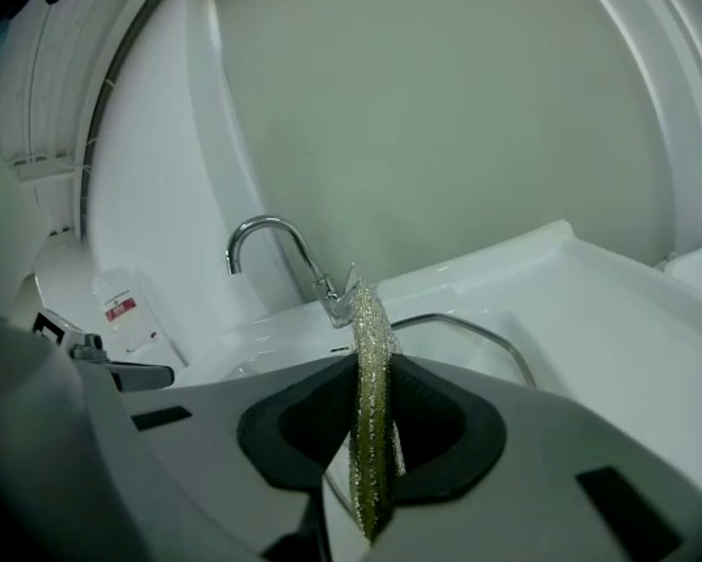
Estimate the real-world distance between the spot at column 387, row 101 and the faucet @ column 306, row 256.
45.2 cm

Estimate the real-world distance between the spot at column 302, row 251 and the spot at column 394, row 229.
26.7 cm

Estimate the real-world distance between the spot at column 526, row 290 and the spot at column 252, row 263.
65.5 cm

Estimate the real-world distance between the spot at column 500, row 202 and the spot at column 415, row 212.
23.1 cm

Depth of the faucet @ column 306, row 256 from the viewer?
37.4 cm

